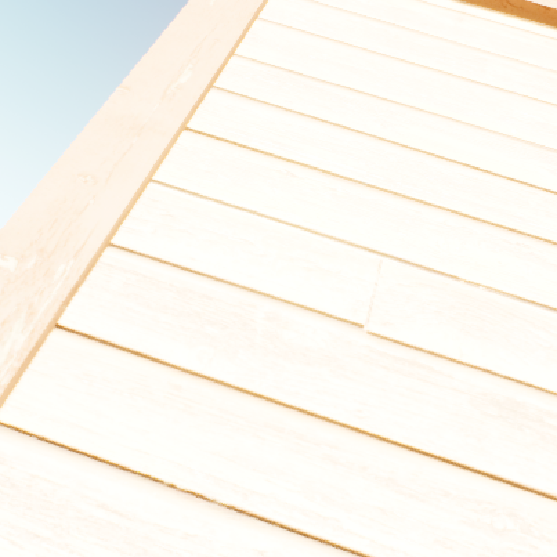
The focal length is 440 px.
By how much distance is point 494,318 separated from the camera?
85 cm

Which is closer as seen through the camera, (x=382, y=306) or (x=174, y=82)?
(x=382, y=306)

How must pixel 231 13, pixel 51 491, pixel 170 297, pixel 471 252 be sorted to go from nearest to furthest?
pixel 51 491, pixel 170 297, pixel 471 252, pixel 231 13

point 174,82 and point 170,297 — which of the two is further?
point 174,82

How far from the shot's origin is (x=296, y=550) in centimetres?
68

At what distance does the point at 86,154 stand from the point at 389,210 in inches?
25.7

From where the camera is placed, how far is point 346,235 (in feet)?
2.98

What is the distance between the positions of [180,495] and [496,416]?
0.53 m

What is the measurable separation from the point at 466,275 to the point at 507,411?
0.85 ft

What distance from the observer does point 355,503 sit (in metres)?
0.71

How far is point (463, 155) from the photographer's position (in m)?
1.03

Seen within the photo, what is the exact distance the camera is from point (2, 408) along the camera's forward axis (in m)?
0.74

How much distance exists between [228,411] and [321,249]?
1.14 feet

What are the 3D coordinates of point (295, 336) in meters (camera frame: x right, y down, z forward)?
(0.03, 0.10, 0.81)

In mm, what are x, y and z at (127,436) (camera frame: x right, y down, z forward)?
(-231, 238, 729)

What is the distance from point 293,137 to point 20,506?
0.83 metres

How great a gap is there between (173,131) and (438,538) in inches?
35.3

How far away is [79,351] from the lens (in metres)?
0.78

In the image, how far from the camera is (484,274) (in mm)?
891

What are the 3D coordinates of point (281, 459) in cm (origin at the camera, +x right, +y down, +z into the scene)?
(1, 28, 73)

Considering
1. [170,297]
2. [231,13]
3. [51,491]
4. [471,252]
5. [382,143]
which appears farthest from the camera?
[231,13]

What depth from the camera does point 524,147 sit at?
106cm

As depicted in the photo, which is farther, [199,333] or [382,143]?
[382,143]
